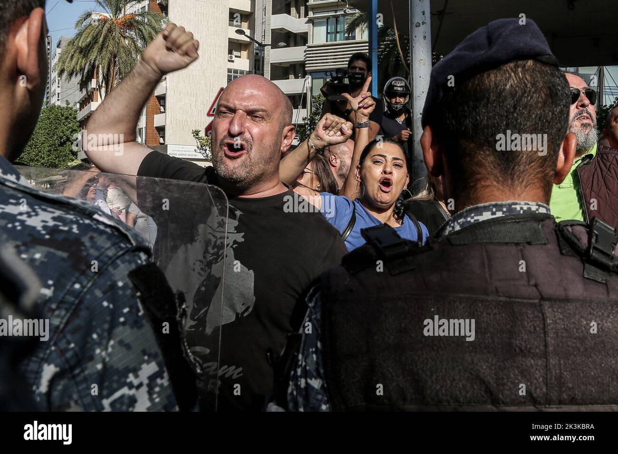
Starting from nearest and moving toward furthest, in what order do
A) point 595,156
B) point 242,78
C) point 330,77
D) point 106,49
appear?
point 242,78
point 595,156
point 330,77
point 106,49

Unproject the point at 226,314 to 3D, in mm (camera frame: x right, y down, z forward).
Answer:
(-365, 386, 2506)

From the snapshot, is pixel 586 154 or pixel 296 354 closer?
pixel 296 354

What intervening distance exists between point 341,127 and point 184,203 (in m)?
2.05

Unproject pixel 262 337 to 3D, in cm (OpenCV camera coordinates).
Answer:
(-21, 50, 256)

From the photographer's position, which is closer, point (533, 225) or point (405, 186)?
point (533, 225)

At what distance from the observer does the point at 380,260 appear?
1546 millimetres

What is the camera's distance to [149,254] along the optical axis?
1.19m

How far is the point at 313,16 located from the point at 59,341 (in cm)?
5393

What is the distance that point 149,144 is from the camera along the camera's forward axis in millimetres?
52625

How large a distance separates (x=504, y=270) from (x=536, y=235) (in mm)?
142

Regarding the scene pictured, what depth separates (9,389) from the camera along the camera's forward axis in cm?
100

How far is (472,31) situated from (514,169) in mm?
10747

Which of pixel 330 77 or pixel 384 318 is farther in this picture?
pixel 330 77

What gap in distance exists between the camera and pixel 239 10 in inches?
2213

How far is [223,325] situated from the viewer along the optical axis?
2.48 metres

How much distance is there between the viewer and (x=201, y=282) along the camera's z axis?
68.2 inches

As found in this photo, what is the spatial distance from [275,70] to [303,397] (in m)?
55.7

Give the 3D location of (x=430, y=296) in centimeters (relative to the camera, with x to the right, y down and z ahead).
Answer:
(32, 18, 147)

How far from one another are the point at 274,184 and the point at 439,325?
1776 mm

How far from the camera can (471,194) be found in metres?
1.60

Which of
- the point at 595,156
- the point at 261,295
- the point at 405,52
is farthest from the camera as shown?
the point at 405,52

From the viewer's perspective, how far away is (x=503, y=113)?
1543 millimetres
